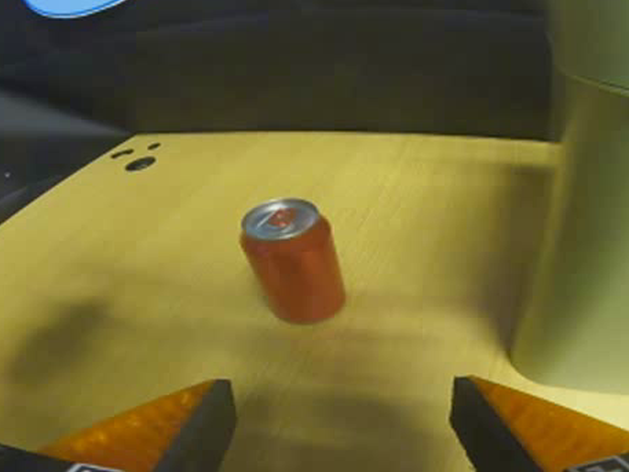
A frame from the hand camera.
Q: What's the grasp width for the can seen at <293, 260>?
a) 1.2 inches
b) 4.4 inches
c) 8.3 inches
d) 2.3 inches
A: d) 2.3 inches
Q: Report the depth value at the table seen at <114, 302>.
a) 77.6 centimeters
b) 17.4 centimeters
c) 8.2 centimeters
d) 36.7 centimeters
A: d) 36.7 centimeters
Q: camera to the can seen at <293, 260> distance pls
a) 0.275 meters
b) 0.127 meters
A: a) 0.275 meters
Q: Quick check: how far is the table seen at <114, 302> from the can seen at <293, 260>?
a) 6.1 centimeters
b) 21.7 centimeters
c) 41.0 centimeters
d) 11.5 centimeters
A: b) 21.7 centimeters
